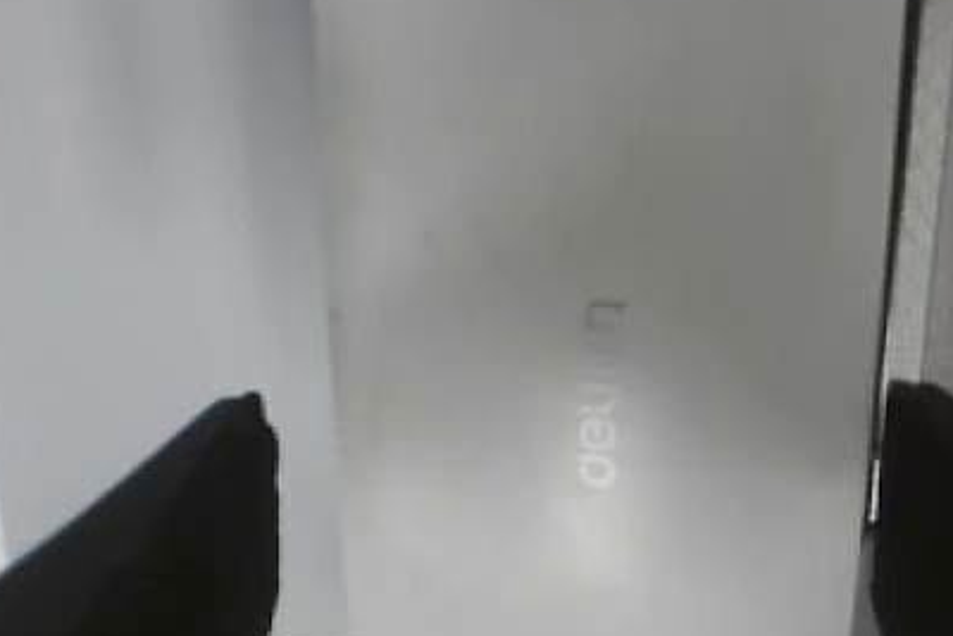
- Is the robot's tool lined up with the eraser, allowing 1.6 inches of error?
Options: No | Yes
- Yes
